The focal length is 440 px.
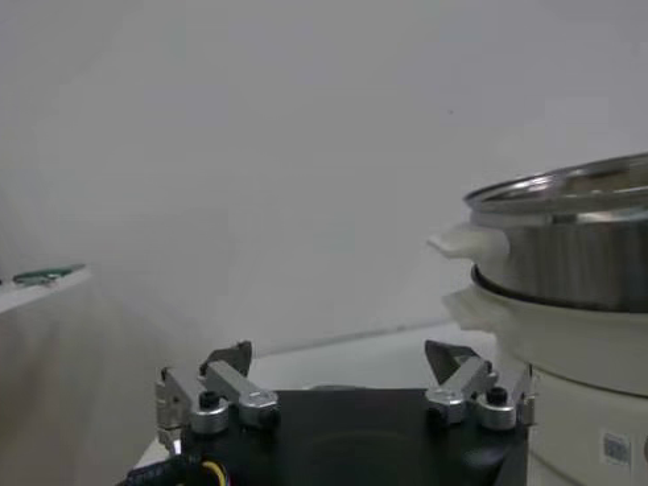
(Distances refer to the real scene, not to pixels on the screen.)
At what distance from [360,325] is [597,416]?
45.1cm

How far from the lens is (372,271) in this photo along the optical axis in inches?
27.65

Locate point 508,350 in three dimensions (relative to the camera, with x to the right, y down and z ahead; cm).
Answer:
(14.7, 8.6, 34.5)

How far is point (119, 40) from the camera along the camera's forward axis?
0.677m

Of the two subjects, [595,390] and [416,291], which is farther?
[416,291]

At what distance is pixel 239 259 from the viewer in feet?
2.341

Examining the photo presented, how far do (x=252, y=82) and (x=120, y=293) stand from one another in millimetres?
416

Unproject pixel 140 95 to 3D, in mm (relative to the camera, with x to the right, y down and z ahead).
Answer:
(-294, -235, 687)

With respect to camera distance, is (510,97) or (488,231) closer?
(488,231)

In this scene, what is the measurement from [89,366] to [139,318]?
135 millimetres

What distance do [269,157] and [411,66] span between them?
254 mm

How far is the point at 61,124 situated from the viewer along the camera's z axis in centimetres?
70.2

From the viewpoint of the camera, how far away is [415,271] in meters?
0.698

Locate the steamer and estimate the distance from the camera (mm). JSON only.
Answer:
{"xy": [603, 266], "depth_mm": 257}

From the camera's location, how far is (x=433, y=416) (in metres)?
0.154

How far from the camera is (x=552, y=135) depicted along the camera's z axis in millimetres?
653

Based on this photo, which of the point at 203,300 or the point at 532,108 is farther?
the point at 203,300

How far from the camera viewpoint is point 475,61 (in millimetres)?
646
